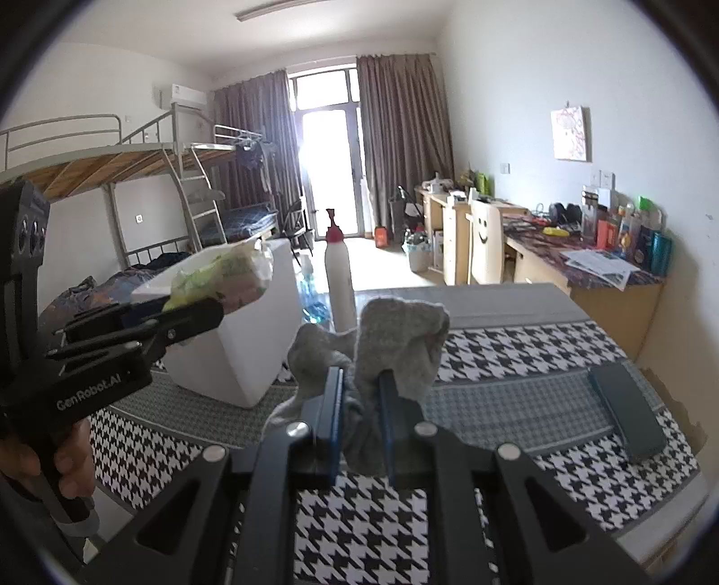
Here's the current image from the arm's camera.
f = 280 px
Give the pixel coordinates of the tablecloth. 517,356
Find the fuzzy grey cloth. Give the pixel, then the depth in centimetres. 396,342, 11.9 centimeters
